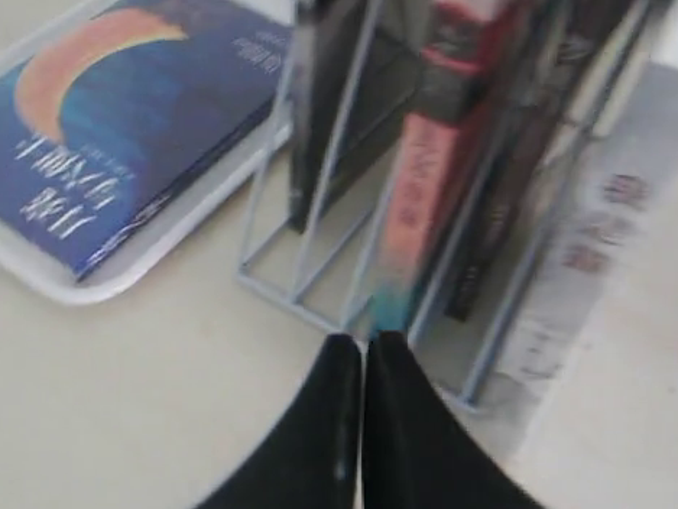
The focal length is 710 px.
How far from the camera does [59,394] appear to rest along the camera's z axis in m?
0.332

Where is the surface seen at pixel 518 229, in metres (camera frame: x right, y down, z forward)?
(0.097, -0.014, 0.383)

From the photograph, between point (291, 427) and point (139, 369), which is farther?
point (139, 369)

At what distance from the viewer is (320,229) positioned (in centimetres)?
38.4

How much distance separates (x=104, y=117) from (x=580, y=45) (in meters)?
0.303

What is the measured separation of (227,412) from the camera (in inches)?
12.80

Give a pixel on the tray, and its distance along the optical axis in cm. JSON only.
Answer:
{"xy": [57, 276], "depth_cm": 36.2}

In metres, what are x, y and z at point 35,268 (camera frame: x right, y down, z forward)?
(-0.150, 0.006, 0.365)

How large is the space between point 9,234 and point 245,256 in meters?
0.121

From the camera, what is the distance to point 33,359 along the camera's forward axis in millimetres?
342

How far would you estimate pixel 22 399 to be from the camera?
33.1cm

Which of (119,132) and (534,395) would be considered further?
(119,132)

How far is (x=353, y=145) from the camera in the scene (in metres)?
0.358

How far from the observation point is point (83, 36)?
46.8 centimetres

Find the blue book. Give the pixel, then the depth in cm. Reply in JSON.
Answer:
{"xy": [91, 112], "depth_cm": 42.7}

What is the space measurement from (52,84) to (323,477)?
0.423 meters

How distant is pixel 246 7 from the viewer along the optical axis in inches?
19.11

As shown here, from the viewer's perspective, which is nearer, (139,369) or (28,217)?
(139,369)

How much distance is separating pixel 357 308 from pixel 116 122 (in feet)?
0.616

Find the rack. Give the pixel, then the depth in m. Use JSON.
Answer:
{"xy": [331, 271], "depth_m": 0.369}
